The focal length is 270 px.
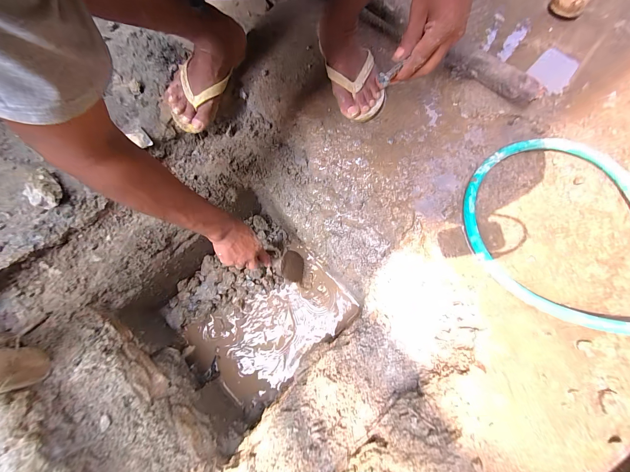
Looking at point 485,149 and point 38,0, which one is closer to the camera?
point 38,0

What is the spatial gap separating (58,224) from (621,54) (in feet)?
3.773

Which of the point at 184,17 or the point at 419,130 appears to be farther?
the point at 419,130

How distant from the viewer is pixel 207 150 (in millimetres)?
608

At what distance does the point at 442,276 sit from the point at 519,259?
0.415ft

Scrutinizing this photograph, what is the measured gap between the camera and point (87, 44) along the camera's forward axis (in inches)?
9.03

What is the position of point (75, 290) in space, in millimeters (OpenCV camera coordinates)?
(-477, 108, 533)

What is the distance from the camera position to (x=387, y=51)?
564 millimetres

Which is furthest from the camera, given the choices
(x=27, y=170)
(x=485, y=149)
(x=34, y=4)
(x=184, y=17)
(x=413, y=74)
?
(x=27, y=170)

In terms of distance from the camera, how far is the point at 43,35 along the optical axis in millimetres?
195

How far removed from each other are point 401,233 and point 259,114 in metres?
0.414

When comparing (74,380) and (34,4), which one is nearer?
(34,4)

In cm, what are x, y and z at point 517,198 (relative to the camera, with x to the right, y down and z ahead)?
(35.7, -6.5, 47.2)

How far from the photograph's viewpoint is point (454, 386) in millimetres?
411

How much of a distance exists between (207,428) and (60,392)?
26.9cm

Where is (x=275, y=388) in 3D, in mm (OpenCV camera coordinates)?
(-105, 402, 704)

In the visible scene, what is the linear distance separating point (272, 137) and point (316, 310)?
0.463 meters

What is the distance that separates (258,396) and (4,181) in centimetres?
73.1

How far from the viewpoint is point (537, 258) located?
0.444 meters

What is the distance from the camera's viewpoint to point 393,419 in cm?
42.4

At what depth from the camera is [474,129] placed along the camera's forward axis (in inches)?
19.96

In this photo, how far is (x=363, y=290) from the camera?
0.574 meters

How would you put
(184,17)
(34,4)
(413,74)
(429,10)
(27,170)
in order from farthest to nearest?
(27,170) > (184,17) > (413,74) > (429,10) > (34,4)
